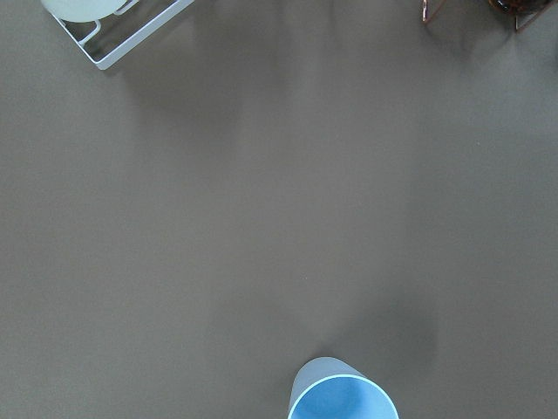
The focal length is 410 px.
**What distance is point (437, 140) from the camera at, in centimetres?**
The depth is 37 cm.

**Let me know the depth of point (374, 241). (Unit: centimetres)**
That's 36 cm.

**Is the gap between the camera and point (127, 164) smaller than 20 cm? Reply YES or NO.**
NO.

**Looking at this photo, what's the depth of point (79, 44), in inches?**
It's about 14 in away.

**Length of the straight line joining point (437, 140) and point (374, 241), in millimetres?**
They're about 110 mm apart.

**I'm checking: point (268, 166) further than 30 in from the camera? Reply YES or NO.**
NO.

